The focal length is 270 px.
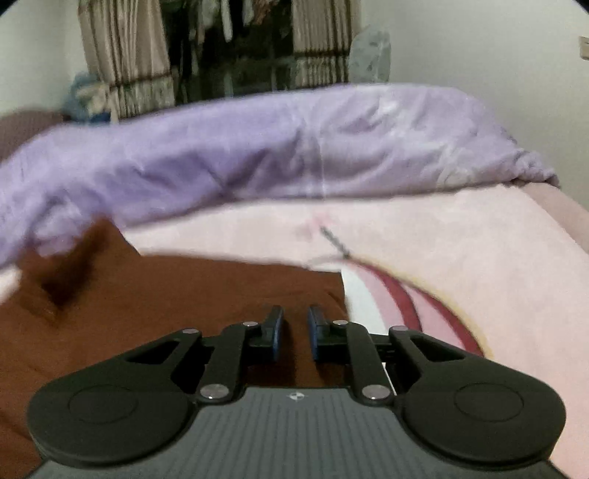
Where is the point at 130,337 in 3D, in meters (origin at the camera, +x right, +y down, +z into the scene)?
(-0.114, 0.061, 0.156)

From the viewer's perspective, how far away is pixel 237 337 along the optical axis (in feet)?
0.28

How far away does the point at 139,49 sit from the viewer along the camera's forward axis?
148.8 centimetres

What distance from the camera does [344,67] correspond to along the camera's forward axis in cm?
195.7

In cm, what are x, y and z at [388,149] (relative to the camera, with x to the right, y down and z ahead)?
(12.8, -13.8, 35.3)

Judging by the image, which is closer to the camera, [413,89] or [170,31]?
[413,89]

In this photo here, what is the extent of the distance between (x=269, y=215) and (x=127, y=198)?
0.22 meters

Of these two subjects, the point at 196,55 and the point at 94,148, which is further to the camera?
the point at 196,55

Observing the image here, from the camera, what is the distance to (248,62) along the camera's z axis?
290.5 cm

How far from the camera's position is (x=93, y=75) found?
1596 mm

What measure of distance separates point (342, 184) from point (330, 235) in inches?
3.66

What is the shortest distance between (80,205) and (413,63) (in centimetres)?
204.3

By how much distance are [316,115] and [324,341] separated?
47.4cm

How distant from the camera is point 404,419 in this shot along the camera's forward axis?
47mm

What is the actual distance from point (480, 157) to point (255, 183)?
35.4cm

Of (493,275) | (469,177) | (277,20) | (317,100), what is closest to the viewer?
(493,275)

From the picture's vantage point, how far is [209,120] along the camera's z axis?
1.598ft

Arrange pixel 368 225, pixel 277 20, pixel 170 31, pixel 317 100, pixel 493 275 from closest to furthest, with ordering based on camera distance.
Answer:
pixel 493 275
pixel 368 225
pixel 317 100
pixel 170 31
pixel 277 20

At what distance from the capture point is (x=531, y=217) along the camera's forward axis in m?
0.28

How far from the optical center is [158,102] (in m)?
1.77

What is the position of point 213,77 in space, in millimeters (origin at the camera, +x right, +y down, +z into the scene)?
(-1052, -2135, 2868)

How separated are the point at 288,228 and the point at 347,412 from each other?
0.26 meters
